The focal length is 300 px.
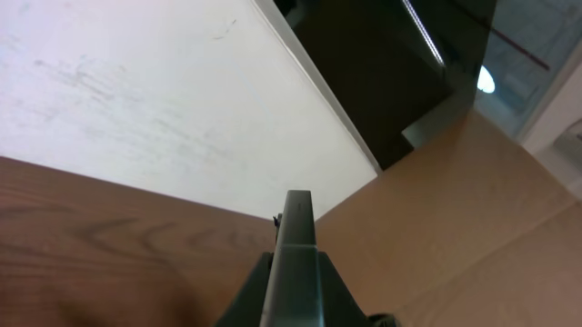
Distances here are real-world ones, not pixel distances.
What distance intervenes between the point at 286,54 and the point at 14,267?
0.427 m

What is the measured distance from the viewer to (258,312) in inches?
2.40

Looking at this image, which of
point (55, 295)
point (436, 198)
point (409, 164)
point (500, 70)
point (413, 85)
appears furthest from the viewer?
point (500, 70)

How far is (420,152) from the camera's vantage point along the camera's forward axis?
1083 mm

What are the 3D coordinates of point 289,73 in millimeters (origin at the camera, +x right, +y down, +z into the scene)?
(-7, -154, 502)

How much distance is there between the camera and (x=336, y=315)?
0.192ft

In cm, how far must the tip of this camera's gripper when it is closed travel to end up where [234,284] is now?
54.6

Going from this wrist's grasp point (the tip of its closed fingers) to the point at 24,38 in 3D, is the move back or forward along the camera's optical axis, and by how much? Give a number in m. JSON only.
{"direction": "forward", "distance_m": 0.190}

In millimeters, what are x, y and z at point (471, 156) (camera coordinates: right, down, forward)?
(595, -24, 983)

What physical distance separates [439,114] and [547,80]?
120.8 cm

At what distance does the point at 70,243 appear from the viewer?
36.3 centimetres

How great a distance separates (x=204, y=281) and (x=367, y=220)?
0.737 metres

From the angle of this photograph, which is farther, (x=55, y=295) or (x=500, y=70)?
(x=500, y=70)

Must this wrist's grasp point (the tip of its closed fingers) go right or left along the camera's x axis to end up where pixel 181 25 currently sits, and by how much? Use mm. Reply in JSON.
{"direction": "left", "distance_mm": 134}

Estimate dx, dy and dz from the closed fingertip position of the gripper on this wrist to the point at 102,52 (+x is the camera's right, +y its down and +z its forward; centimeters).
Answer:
(-21.5, -16.0, 23.5)

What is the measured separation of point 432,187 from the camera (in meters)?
1.025

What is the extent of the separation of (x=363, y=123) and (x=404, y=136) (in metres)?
0.308

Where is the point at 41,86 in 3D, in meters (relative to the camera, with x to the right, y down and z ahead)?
(-0.281, -0.086, 0.325)

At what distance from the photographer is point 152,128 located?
0.446 m

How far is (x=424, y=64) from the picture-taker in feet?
2.590

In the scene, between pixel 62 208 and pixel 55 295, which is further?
pixel 62 208

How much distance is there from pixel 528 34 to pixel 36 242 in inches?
143.62

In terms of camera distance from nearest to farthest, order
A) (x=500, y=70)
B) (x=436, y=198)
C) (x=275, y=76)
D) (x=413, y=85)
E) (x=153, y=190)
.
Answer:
(x=275, y=76)
(x=153, y=190)
(x=413, y=85)
(x=436, y=198)
(x=500, y=70)

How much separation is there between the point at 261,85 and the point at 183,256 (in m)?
0.325

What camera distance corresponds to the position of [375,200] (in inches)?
44.23

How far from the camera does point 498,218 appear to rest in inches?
35.48

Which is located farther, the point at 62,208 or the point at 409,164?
the point at 409,164
